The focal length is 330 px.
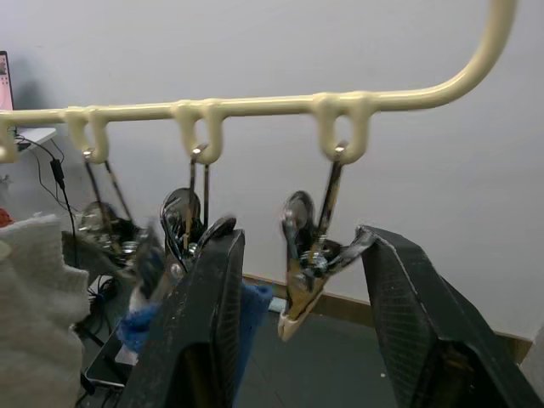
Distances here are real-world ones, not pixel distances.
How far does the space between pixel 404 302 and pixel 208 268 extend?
0.043m

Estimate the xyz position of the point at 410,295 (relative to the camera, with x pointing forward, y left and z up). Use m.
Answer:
(0.069, -0.028, -0.020)

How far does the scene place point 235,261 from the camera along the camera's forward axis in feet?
0.273

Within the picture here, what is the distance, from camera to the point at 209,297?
0.220ft

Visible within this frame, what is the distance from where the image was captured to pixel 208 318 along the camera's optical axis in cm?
6.3

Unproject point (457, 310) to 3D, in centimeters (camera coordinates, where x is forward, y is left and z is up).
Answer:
(6.4, -3.6, -2.1)

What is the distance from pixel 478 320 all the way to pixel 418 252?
1.9 centimetres

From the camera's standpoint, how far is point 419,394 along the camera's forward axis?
6.7 cm

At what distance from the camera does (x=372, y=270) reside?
92 millimetres

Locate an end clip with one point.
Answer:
[308,256]

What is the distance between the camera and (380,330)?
87mm

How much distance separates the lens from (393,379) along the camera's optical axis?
0.253 feet

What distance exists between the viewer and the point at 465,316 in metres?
0.063

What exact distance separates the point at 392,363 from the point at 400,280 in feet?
0.069
